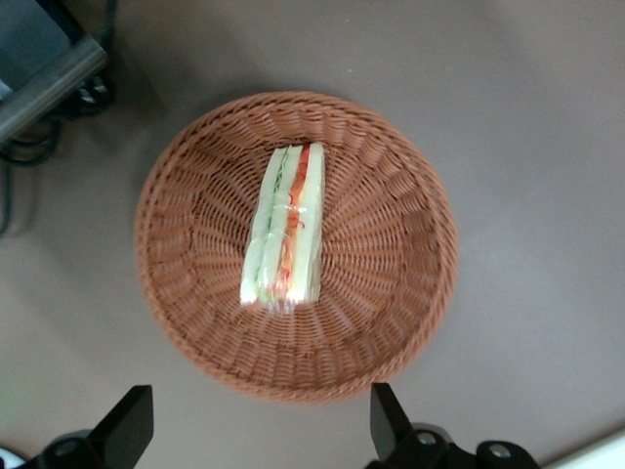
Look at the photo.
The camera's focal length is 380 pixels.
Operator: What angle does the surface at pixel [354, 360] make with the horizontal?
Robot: Roughly 46°
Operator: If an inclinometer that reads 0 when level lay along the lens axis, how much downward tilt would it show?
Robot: Roughly 77°
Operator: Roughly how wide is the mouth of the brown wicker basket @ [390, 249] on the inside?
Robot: Roughly 27cm
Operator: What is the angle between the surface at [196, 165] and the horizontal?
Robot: Roughly 50°
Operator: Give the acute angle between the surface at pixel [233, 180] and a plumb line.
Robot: Roughly 73°
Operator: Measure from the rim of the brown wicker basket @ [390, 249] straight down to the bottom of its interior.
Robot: Roughly 4cm
